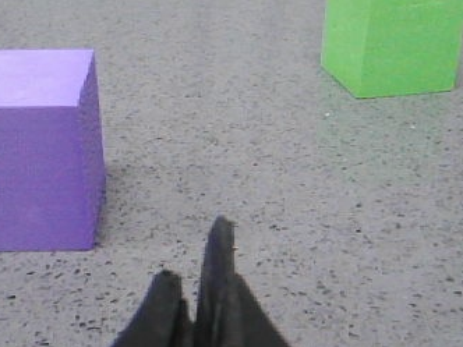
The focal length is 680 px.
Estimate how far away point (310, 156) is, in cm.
32.8
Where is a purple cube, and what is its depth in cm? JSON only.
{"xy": [11, 149], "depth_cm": 23.8}
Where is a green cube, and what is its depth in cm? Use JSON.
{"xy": [392, 28], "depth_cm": 37.8}
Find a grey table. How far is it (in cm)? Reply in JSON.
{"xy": [427, 283], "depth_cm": 24.1}
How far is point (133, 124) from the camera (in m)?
0.361
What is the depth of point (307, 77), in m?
0.425
